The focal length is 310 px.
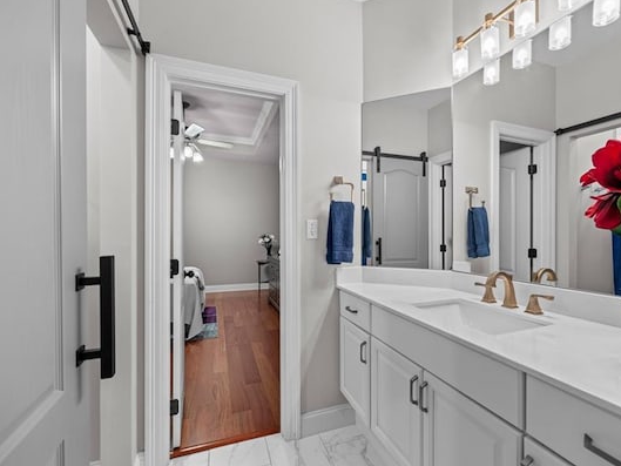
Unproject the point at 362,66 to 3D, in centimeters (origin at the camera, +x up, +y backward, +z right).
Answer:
(109, -201, 34)

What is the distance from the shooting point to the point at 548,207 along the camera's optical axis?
4.28ft

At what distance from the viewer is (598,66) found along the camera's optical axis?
3.64 ft

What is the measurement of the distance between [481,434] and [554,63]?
58.0 inches

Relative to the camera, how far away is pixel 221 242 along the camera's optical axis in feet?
19.8

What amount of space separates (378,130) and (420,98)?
318 millimetres

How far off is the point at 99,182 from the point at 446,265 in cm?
187

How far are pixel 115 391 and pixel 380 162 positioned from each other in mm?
1870

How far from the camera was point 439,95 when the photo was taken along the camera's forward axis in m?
1.83

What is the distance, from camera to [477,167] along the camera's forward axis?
1.65m

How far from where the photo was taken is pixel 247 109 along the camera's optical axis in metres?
3.68

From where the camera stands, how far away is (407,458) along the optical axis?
1271 mm

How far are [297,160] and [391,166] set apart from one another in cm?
61

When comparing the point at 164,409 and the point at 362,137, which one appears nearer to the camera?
the point at 164,409

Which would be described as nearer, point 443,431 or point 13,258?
point 13,258

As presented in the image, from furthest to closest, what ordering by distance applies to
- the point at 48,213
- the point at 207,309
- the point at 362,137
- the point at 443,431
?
the point at 207,309
the point at 362,137
the point at 443,431
the point at 48,213

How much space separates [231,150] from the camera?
211 inches

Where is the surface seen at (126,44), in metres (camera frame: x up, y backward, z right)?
(0.86, -1.45, -0.83)

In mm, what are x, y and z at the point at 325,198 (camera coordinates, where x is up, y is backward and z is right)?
(212, -1927, 100)

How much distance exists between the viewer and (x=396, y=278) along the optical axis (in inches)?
77.0

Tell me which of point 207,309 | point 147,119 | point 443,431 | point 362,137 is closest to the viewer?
point 443,431

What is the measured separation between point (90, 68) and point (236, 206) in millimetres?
4684

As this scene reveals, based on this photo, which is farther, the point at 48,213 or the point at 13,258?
the point at 48,213
